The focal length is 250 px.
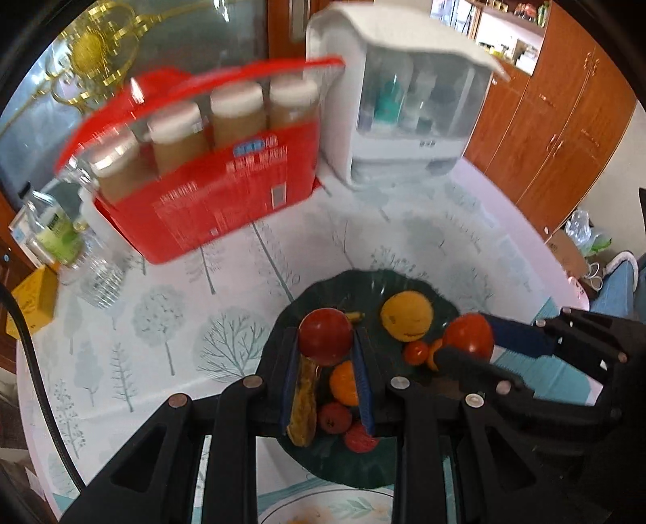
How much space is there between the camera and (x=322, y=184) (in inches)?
15.59

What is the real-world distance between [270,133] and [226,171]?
0.063 m

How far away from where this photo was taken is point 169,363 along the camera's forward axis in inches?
9.39

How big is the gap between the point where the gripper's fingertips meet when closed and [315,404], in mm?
116

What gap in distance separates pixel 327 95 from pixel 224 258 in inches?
10.81

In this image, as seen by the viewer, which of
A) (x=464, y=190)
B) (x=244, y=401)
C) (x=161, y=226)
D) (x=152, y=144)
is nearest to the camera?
(x=244, y=401)

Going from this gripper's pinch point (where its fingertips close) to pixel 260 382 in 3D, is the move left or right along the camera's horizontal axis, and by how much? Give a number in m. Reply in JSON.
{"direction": "left", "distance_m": 0.021}

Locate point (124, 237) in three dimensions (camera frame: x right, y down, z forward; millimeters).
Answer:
(-247, -44, 237)

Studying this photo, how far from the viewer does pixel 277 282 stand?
301 millimetres

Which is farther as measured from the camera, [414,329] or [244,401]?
[414,329]

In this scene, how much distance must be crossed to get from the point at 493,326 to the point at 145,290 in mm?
385

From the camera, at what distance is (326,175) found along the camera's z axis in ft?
1.340

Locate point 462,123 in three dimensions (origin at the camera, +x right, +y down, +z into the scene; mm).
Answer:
(235, -250, 310)

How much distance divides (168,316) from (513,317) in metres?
0.483

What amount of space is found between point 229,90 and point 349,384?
30.6 centimetres

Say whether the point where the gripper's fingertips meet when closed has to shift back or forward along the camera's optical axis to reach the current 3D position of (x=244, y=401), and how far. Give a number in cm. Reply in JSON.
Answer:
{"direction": "back", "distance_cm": 6.1}

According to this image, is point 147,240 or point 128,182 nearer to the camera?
point 128,182

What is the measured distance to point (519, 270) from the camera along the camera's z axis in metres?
0.330

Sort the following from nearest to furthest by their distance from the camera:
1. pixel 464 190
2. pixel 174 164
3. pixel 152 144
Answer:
pixel 152 144
pixel 174 164
pixel 464 190

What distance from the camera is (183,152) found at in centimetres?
19.4

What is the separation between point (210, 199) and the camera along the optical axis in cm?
25.8

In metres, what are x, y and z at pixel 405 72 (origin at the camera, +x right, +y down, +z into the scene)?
(0.110, -0.263, 0.232)

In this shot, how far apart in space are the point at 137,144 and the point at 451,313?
38.2 cm

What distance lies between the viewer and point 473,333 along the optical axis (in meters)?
0.113

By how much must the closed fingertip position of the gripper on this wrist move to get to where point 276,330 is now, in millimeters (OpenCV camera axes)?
(-45, 24, 115)

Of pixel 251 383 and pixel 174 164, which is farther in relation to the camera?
pixel 174 164

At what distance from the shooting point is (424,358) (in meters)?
0.234
